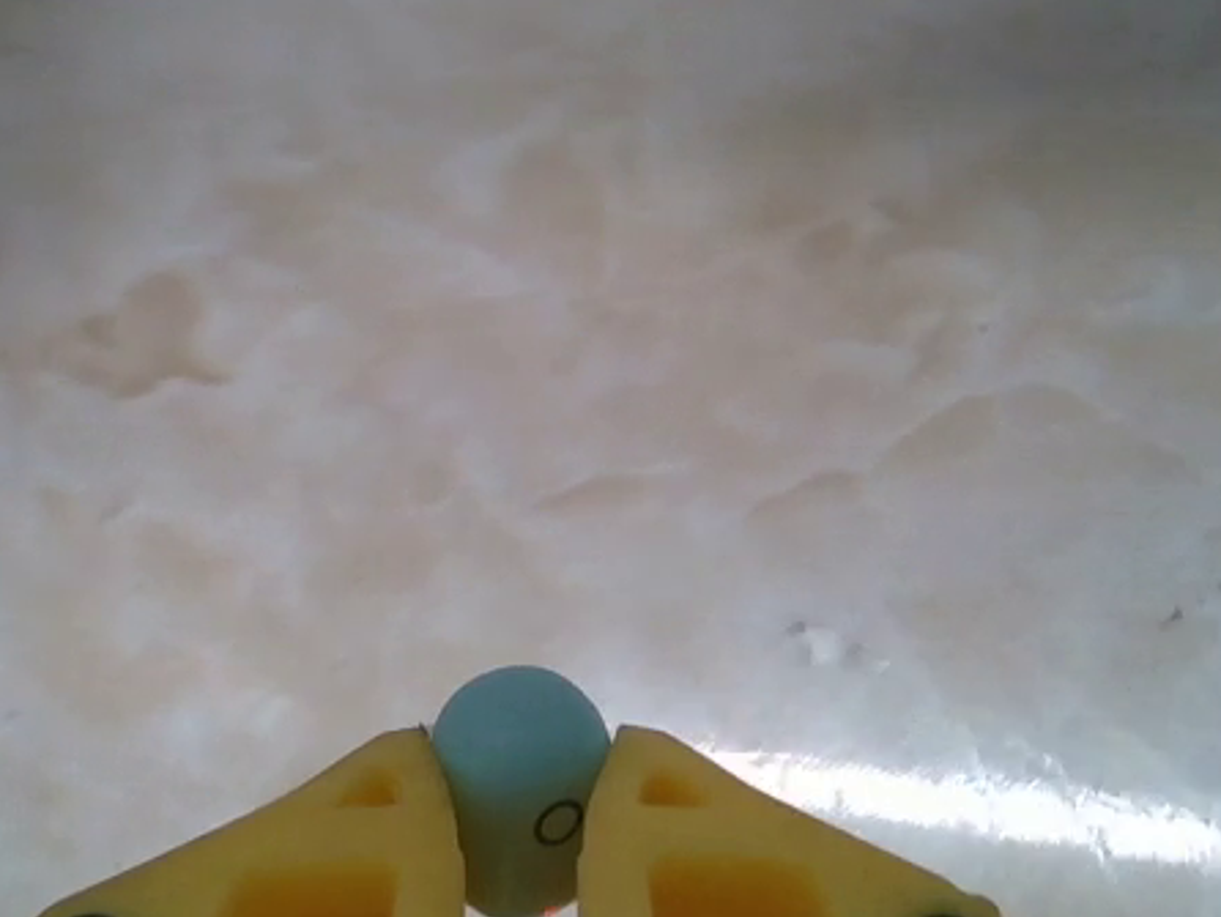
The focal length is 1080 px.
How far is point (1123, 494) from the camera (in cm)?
15.7
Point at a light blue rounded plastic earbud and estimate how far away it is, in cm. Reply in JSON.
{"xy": [518, 751], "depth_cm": 8.2}
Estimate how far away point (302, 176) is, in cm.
21.7
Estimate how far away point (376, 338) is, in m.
0.215
